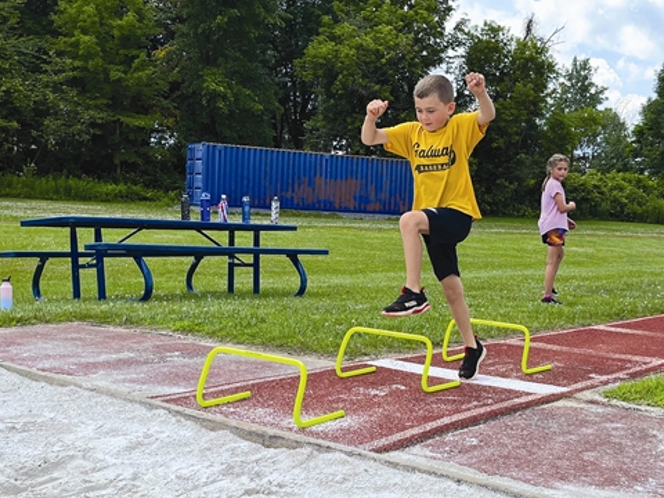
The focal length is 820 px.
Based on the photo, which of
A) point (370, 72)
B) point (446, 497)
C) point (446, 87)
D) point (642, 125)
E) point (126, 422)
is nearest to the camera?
point (446, 497)

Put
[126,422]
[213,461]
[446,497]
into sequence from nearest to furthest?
[446,497] < [213,461] < [126,422]

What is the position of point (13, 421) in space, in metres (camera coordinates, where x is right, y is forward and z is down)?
(-1.62, 4.40, 0.88)

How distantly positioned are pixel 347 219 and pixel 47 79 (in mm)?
19947

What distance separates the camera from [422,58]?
43403 millimetres

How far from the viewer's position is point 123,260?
1681 cm

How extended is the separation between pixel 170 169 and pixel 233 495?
46277 millimetres

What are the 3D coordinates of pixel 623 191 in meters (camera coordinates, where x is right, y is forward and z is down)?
(17.80, 48.40, -3.54)

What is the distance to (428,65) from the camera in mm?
43828

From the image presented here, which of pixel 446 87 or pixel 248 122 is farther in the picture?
pixel 248 122

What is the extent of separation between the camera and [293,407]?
459cm

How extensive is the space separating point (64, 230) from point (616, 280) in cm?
1295

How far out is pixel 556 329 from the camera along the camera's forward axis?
772 cm

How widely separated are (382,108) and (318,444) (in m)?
2.49

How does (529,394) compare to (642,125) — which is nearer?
(529,394)

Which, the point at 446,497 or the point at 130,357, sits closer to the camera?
the point at 446,497

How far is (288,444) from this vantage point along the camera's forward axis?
3779 millimetres

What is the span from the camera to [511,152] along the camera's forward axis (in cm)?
4393

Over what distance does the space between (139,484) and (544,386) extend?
2.76 m

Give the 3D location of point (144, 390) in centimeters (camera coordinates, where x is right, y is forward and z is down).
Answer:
(-112, 511, 86)

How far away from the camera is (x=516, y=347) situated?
21.8 ft

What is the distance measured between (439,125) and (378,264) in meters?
11.5

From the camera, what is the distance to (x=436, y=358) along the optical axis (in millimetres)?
6279
